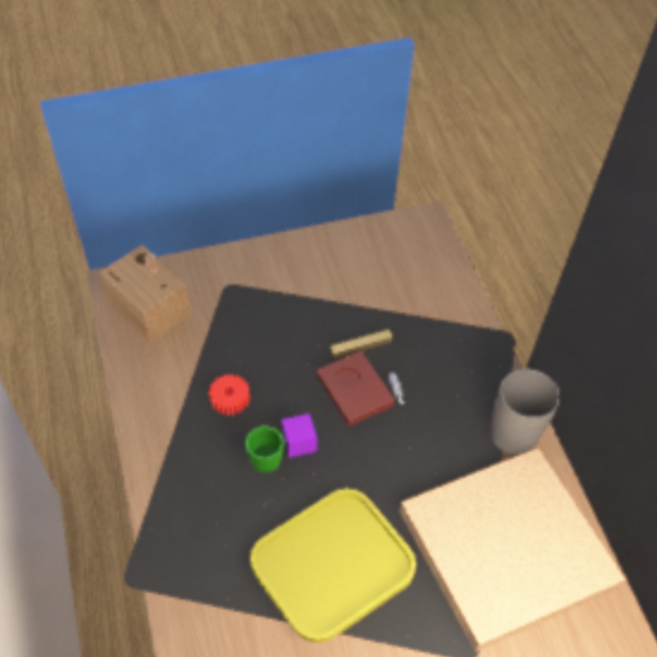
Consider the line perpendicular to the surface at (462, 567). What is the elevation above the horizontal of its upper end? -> 90 degrees
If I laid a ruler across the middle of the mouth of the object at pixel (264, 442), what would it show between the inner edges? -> 0.042 m
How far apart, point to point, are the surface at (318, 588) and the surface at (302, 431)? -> 0.199 m
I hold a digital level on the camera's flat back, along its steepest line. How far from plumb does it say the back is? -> 53 degrees
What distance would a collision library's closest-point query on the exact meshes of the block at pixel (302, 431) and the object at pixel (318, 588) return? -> 0.069 m
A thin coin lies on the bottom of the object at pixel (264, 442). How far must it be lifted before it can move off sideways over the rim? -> 0.038 m
